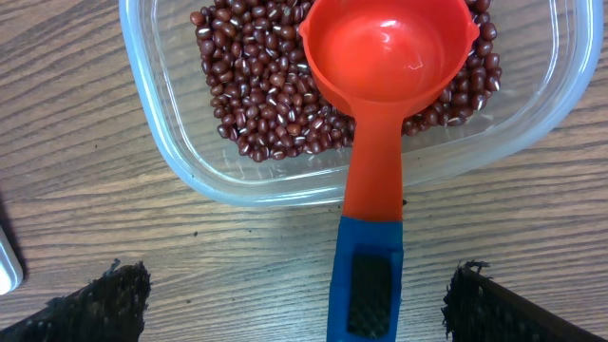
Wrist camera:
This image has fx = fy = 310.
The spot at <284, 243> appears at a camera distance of 0.20 m.
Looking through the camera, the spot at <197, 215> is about 0.20 m away.
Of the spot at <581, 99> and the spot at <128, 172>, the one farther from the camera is the spot at <128, 172>.
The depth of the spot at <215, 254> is 0.21 m.
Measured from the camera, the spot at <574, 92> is 0.10 m away.
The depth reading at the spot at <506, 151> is 0.11 m.
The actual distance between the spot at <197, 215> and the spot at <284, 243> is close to 0.06 m.
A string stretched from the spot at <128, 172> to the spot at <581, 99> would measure 0.27 m.
